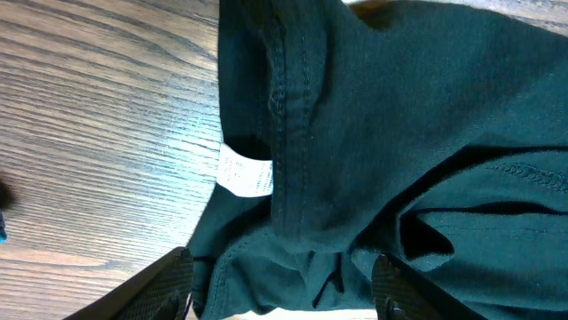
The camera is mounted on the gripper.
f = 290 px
<question>Depth ordering question: the spot at (34, 103) in front of the spot at (461, 287) relative to the camera?</question>
<answer>yes</answer>
<question>farther from camera: the spot at (404, 102) or the spot at (446, 231)?</question>
<answer>the spot at (446, 231)</answer>
<question>The spot at (488, 127) and the spot at (419, 60): which of them is farther from the lens?</question>
<answer>the spot at (488, 127)</answer>
<question>What is the depth value of the spot at (284, 51), in inches? Spell it out.</question>
<answer>four inches</answer>
<question>how far between the spot at (461, 287) and the spot at (446, 231)
Report lengths in inches. Spell it out.</question>
<answer>two inches</answer>
